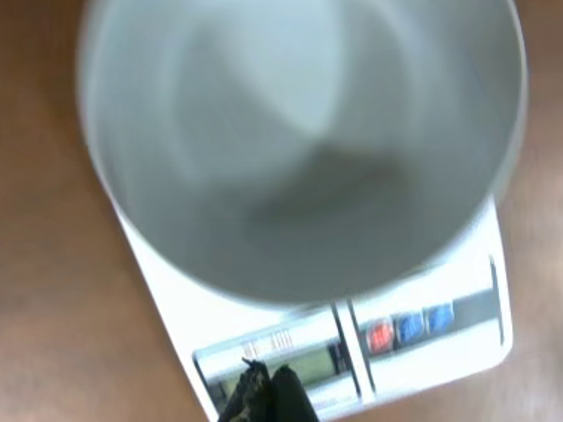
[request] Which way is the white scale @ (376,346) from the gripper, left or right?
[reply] right
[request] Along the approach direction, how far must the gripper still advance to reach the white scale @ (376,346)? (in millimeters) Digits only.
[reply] 107
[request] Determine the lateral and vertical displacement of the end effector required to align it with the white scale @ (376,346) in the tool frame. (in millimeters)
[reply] right by 46 / down by 79
